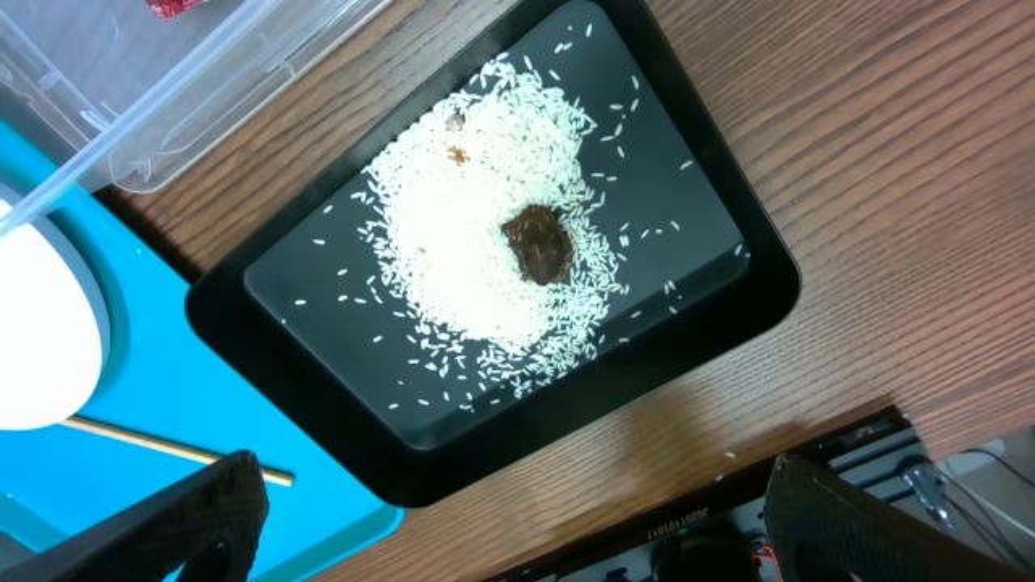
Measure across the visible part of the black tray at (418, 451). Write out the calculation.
Physical span ≈ 19.8 cm
Edge pixels: (390, 114), (572, 431)
Span in pixels = √((572 − 390)² + (431 − 114)²) = 366 px
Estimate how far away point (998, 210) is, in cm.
26.3
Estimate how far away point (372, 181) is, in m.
0.278
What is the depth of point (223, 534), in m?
0.082
